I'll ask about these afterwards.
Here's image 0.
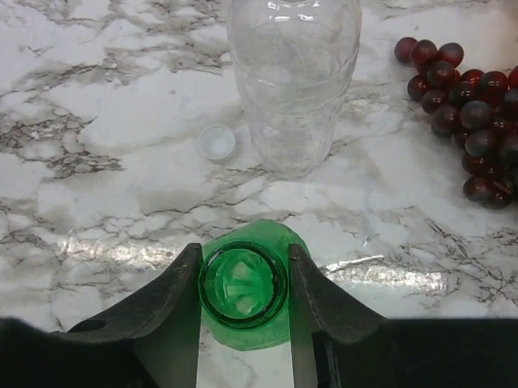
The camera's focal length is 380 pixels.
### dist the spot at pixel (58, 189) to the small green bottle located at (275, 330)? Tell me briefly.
Best guess: 269 millimetres.

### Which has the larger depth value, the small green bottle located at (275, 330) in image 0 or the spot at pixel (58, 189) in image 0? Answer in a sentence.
I think the spot at pixel (58, 189) in image 0.

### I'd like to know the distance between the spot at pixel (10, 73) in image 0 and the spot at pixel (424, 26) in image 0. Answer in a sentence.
The distance is about 387 millimetres.

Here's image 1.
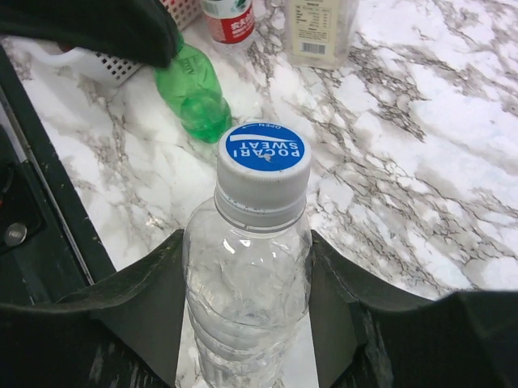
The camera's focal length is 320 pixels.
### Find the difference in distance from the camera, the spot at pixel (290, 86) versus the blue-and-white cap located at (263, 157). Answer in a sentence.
It's 320 millimetres deeper.

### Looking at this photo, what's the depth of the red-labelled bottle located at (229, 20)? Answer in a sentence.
It's 382 millimetres away.

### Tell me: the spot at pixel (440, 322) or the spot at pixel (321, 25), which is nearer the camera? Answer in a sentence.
The spot at pixel (440, 322) is nearer.

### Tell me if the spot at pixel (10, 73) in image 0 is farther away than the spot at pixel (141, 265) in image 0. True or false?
True

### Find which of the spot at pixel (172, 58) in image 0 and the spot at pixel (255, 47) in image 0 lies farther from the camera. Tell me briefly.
Farther: the spot at pixel (172, 58) in image 0

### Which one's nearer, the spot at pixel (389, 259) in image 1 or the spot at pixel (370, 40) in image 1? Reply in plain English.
The spot at pixel (389, 259) in image 1, by the look of it.

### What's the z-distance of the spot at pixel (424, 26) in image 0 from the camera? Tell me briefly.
Close to 347 millimetres.

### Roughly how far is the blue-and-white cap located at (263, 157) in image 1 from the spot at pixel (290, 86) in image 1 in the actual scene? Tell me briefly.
About 348 millimetres apart.

